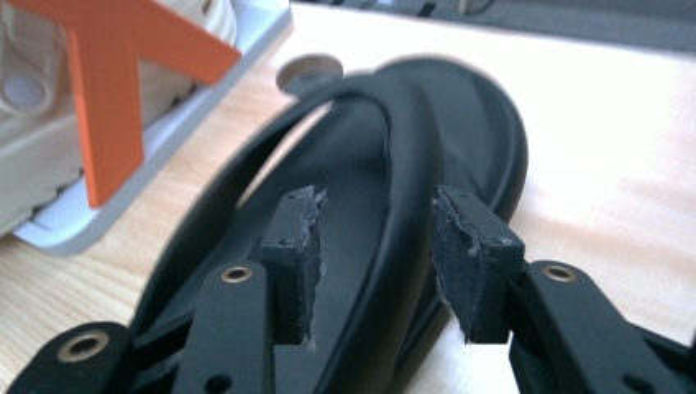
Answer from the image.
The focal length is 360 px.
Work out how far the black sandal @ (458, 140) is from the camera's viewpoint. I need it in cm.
19.0 centimetres
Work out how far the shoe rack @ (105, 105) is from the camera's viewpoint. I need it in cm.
18.1 centimetres
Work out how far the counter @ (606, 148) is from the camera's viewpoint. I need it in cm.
18.9 centimetres
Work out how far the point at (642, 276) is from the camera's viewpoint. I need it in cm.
15.1 centimetres
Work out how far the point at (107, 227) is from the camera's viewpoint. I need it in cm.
20.3 centimetres
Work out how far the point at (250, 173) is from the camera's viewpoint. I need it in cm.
19.7 centimetres
